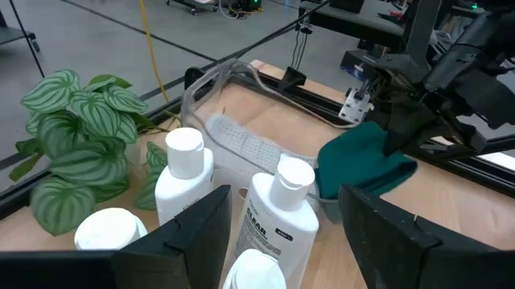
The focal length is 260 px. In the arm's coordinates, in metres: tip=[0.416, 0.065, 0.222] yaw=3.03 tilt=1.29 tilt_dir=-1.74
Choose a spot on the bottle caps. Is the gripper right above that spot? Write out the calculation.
Bottle caps: at (294, 173)
Going straight down, the gripper lands at: (263, 248)
Error right in the picture ≈ 0.021 m
Error up in the picture ≈ 0.056 m
Picture right, in the arm's axes = (cos(yaw), sin(yaw)) = (cos(3.03), sin(3.03)) = (-0.994, 0.111)
Picture up, in the arm's axes = (-sin(yaw), cos(yaw)) = (-0.111, -0.994)
Move = error right · picture right + error up · picture up = 0.021 · (-0.994, 0.111) + 0.056 · (-0.111, -0.994) = (-0.027, -0.053) m
Goal = tip + move = (0.416, 0.065) + (-0.027, -0.053) = (0.389, 0.012) m
Distance to move = √((-0.027)² + (-0.053)²) = 0.059 m
Lined up (within 0.02 m)? 0.059 ≥ 0.02, so no
